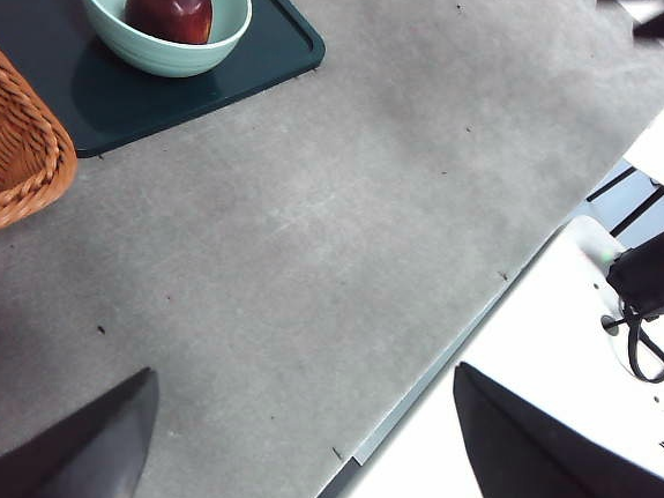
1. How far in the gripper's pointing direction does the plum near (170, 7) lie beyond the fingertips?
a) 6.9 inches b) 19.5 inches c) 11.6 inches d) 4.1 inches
c
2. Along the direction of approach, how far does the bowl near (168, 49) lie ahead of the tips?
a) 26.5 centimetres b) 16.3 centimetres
a
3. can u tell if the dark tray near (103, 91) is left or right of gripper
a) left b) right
a
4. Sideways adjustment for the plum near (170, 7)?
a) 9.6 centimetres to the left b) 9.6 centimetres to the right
a
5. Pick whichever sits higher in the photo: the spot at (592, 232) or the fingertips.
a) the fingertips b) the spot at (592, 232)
b
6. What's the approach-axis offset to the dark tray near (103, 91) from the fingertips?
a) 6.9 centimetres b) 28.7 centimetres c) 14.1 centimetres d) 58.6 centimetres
b
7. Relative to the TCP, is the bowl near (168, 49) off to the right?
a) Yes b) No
b
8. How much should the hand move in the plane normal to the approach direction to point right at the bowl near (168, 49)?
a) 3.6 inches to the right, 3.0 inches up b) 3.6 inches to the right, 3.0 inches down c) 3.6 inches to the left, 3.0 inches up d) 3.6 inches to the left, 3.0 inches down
c
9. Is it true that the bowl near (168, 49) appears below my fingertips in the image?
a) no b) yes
a
